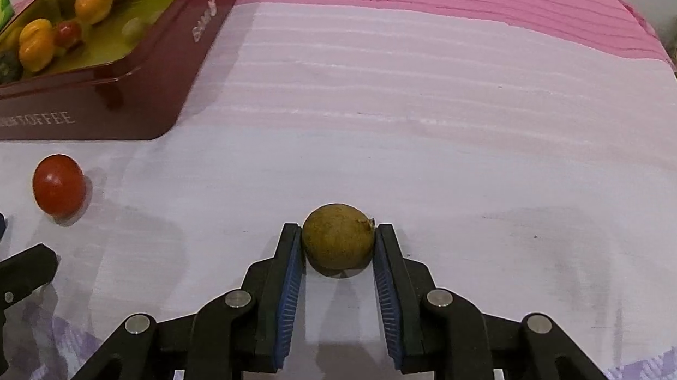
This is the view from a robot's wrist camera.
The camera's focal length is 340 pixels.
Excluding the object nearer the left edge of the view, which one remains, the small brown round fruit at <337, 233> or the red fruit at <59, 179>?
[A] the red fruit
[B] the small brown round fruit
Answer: B
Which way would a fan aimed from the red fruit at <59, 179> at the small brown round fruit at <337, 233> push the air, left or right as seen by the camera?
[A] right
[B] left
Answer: A
